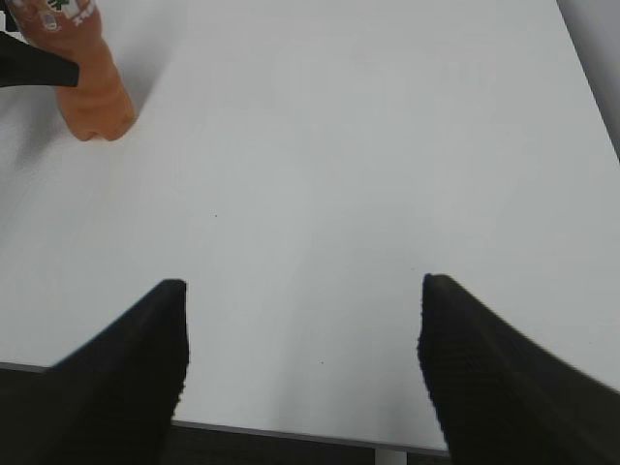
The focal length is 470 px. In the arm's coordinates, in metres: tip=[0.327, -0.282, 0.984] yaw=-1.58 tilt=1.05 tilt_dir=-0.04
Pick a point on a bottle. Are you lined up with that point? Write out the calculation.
Bottle: pixel (63, 28)
Going straight down, the gripper lands at: (283, 464)
Error right in the picture ≈ -0.156 m
Error up in the picture ≈ 0.248 m
Picture right, in the arm's axes = (cos(yaw), sin(yaw)) = (cos(-1.58), sin(-1.58)) = (-0.009, -1.000)
Picture up, in the arm's axes = (-sin(yaw), cos(yaw)) = (1.000, -0.009)
Move = error right · picture right + error up · picture up = -0.156 · (-0.009, -1.000) + 0.248 · (1.000, -0.009) = (0.249, 0.154) m
Target = tip + move = (0.327, -0.282) + (0.249, 0.154) = (0.576, -0.128) m
Distance to move = √(0.249² + 0.154²) = 0.293 m
Lined up (within 0.02 m)? 0.293 ≥ 0.02, so no
